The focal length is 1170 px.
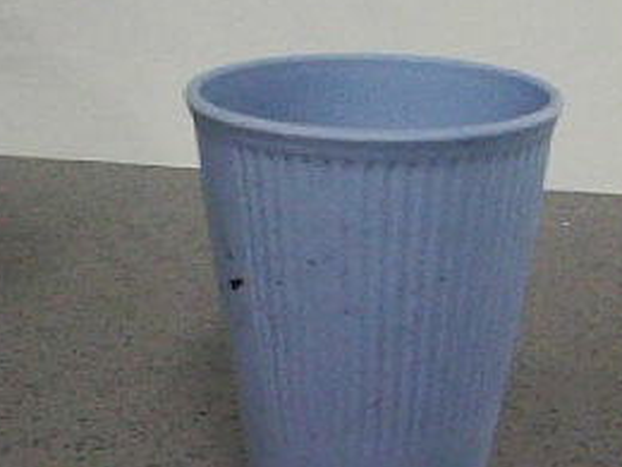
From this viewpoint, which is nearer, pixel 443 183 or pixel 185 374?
pixel 443 183

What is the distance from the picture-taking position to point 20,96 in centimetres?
59.7

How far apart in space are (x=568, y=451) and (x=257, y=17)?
307mm

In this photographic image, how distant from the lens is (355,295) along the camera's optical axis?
23.5 centimetres

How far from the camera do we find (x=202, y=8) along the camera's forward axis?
567 millimetres

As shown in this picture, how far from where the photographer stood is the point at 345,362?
24.3 cm

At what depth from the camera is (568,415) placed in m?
0.343

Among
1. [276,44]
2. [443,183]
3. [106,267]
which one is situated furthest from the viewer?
[276,44]

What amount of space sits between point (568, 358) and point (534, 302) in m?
0.048

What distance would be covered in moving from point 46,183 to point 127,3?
0.094 m

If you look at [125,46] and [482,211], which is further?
[125,46]

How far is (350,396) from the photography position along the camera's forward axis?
246mm

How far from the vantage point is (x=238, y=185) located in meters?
0.239

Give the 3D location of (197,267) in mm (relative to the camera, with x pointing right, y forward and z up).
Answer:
(-44, 461, -13)

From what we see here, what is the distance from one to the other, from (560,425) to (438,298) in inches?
4.67

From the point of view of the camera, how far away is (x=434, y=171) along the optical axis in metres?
0.225

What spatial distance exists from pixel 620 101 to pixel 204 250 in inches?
8.22

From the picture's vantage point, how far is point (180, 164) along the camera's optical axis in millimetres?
593

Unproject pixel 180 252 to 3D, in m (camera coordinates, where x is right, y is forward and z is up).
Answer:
(-0.052, 0.477, -0.008)

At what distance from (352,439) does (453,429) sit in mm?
23

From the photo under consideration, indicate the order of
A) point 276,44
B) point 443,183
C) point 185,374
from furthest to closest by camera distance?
point 276,44
point 185,374
point 443,183

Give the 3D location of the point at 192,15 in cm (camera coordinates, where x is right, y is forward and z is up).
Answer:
(-5.5, 56.9, 10.3)

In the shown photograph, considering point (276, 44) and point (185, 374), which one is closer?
point (185, 374)
